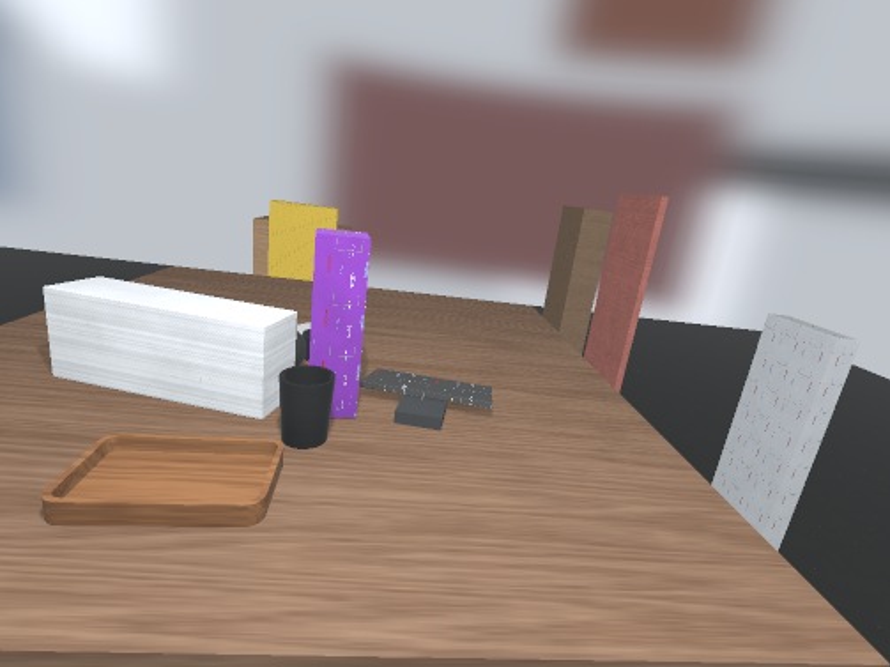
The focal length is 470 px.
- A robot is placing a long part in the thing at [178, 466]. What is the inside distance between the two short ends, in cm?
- 12.8 cm
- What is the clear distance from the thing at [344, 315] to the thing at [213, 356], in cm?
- 2.0 cm
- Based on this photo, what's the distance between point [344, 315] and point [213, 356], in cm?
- 13.1 cm
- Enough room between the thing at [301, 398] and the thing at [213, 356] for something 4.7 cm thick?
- No
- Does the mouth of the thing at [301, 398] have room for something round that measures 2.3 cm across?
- Yes
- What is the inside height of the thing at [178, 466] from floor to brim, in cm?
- 1.3 cm
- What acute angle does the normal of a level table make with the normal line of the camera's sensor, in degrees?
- 73 degrees
